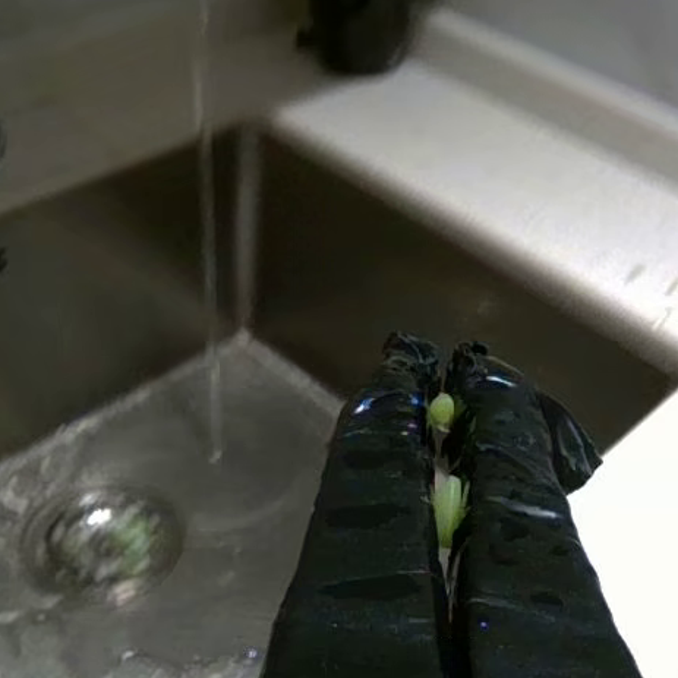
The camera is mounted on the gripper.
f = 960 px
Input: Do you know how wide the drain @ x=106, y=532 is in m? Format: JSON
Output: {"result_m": 0.112}
